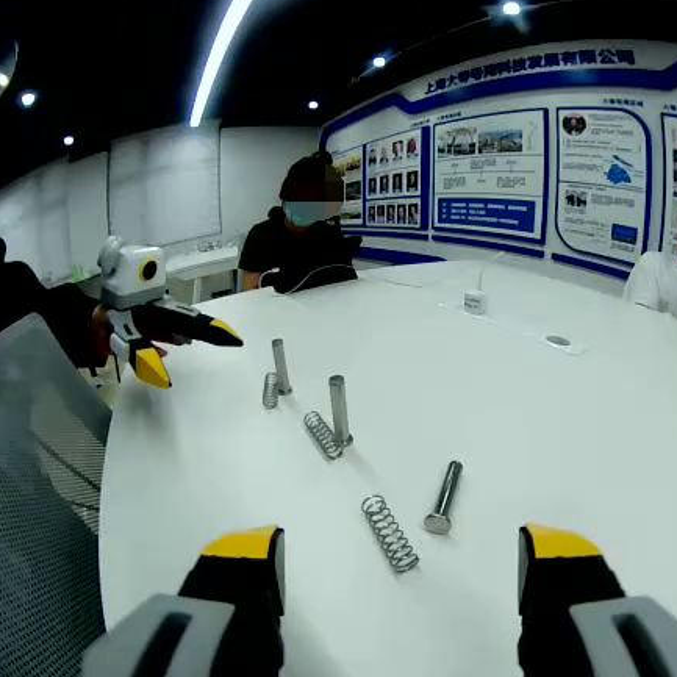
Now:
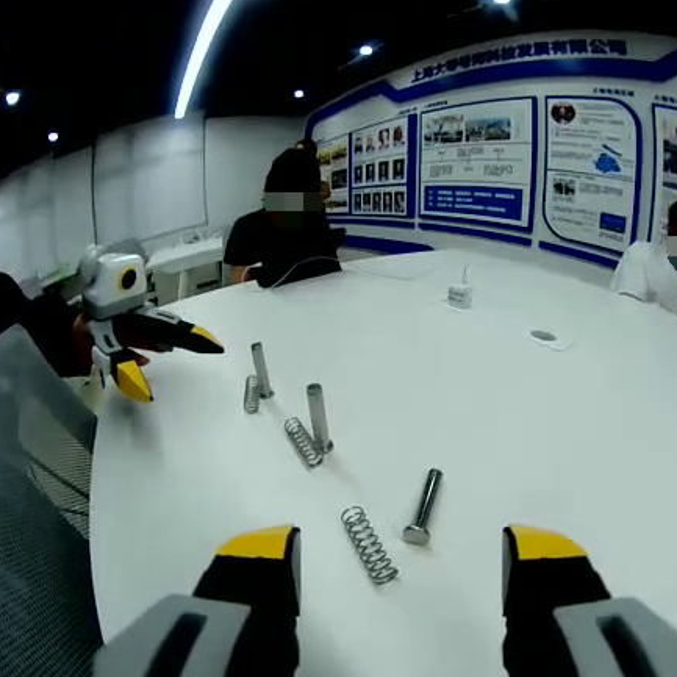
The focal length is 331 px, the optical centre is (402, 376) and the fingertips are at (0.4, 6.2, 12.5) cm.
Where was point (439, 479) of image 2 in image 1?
[459, 471]
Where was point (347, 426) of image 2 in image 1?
[367, 420]
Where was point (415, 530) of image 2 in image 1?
[436, 518]
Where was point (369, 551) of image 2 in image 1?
[390, 539]
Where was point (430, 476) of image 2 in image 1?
[450, 467]
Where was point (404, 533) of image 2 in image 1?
[425, 522]
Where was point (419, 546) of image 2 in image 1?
[440, 535]
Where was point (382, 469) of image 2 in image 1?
[402, 462]
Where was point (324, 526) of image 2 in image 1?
[343, 515]
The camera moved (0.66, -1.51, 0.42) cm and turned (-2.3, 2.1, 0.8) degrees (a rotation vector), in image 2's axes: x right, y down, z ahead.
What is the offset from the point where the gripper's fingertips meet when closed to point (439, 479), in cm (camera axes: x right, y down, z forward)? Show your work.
In image 1: (459, 471)
Lens distortion: small
With the camera's turn undone = (459, 471) rotated by (2.3, -2.1, -0.8) degrees = (447, 456)
Disparity in y = 456 - 479 = -23 px
Pixels from centre = 456 - 376 = 80 px
Depth = (focal length × move down - pixels from centre × move ahead) / disparity = (331 × (-1.51) - 80 × 0.42) / (-23) = (-499.81 - 33.6) / (-23) = -533.41 / (-23) = 23.2 cm
Right of the camera ≈ 2.7 cm
Down from the camera ≈ 7.6 cm
Offset = (right, down, depth) - fingertips = (2.7, 7.6, 23.2) - (0.4, 6.2, 12.5) = (2.3, 1.4, 10.7) cm
Between the fingers? no
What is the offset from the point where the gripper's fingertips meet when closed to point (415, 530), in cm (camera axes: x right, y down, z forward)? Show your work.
In image 1: (436, 518)
Lens distortion: too large to triangulate
Estimated depth ≈ 17.9 cm
Right of the camera ≈ 0.7 cm
Down from the camera ≈ 9.1 cm
Offset = (right, down, depth) - fingertips = (0.7, 9.1, 17.9) - (0.4, 6.2, 12.5) = (0.3, 2.9, 5.4) cm
Between the fingers? no
